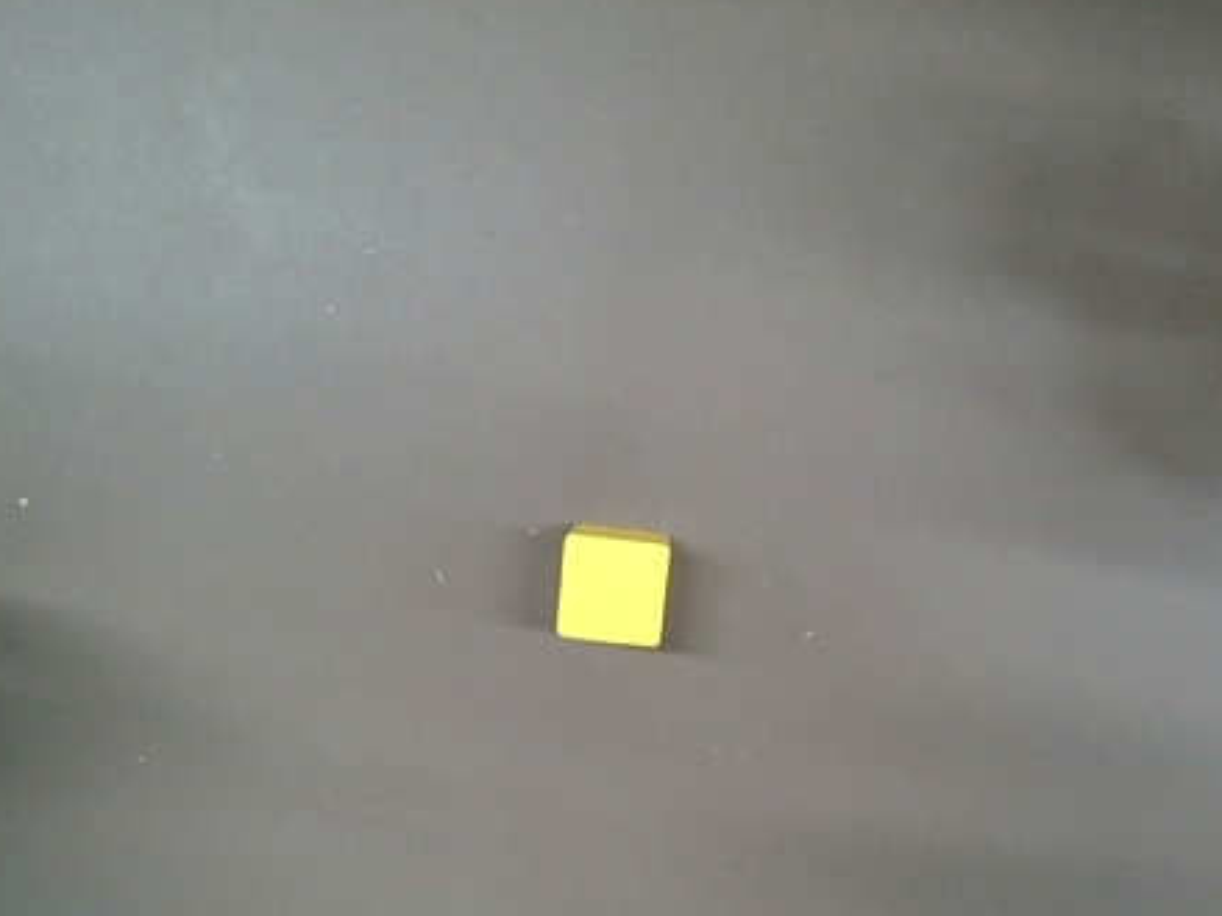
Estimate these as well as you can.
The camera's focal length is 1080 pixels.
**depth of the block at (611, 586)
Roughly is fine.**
The block at (611, 586) sits about 51 cm away.

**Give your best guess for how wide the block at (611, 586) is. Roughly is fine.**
Close to 5 cm.

